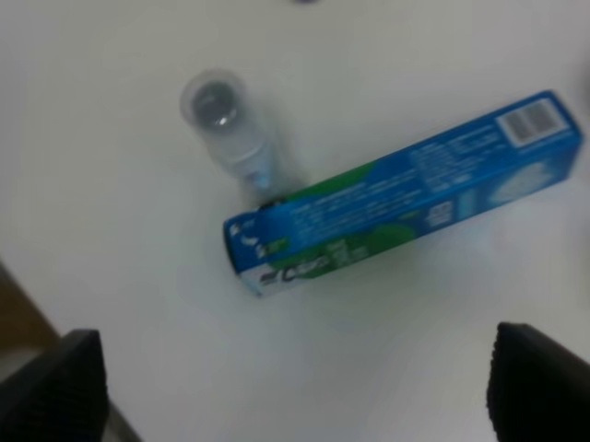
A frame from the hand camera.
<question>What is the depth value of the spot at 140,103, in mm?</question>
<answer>487</answer>
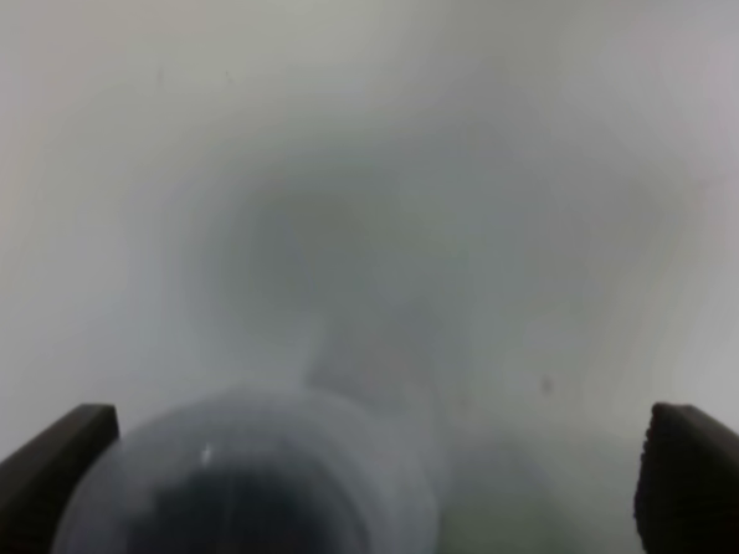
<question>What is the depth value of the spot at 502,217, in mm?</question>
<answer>214</answer>
